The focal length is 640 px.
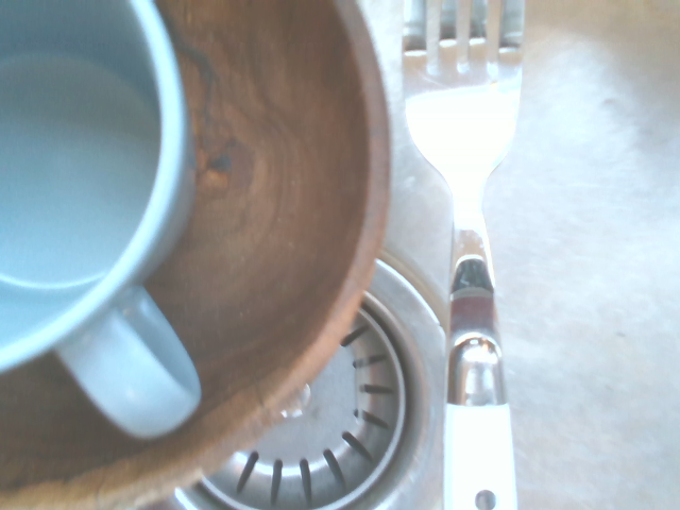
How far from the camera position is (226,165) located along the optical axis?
0.192 m

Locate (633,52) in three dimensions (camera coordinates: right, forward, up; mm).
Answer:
(86, 192, 58)

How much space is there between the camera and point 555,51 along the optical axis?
0.193m

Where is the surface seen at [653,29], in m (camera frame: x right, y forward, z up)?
(0.092, 0.191, 0.065)

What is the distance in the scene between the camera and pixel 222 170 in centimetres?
19.2

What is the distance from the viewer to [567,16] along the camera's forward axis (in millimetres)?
193

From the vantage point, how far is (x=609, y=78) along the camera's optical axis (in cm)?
19.3

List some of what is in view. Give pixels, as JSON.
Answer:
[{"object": "grey-blue mug", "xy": [74, 181]}, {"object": "fork", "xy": [475, 307]}, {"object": "brown bowl", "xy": [286, 213]}, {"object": "drain strainer", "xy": [320, 436]}]

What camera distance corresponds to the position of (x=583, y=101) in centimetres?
19.3

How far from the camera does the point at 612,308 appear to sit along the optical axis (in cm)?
19.7

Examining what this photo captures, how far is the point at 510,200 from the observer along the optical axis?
196mm
